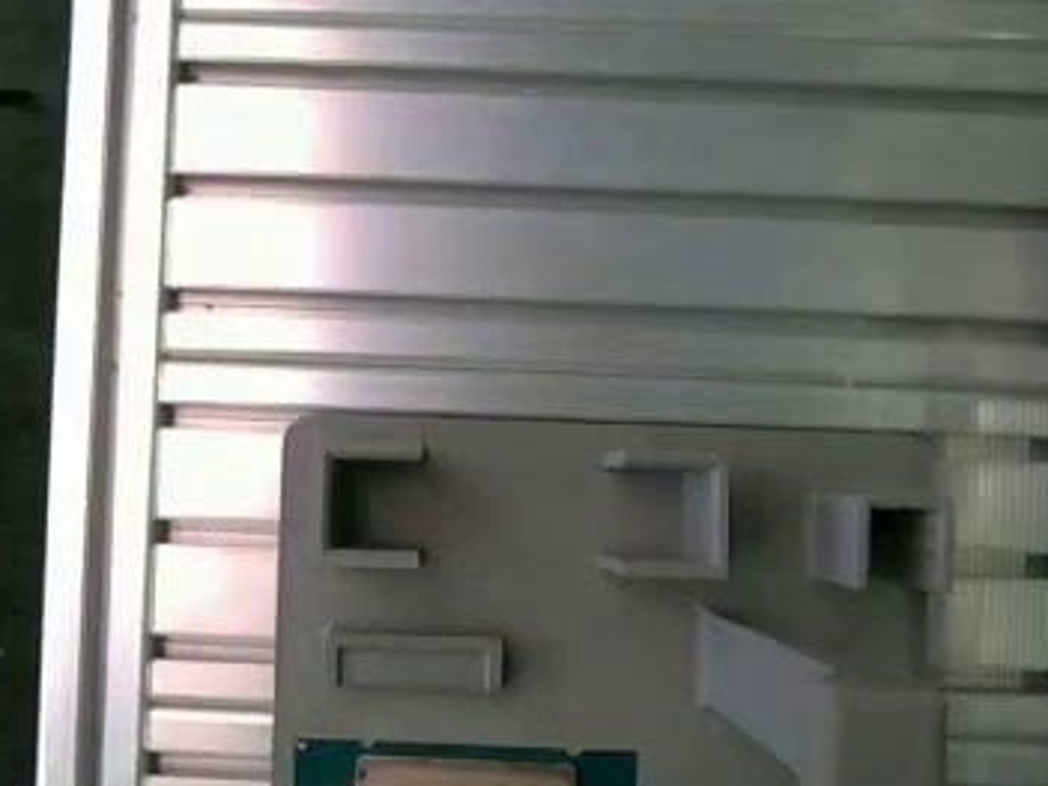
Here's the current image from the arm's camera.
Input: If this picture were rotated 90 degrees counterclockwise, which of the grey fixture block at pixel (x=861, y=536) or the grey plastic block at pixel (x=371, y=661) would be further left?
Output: The grey fixture block.
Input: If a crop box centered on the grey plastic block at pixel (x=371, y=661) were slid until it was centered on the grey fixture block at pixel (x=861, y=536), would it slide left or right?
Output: Right.
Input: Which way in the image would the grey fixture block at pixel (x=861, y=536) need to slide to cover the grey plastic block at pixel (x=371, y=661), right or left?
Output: Left.
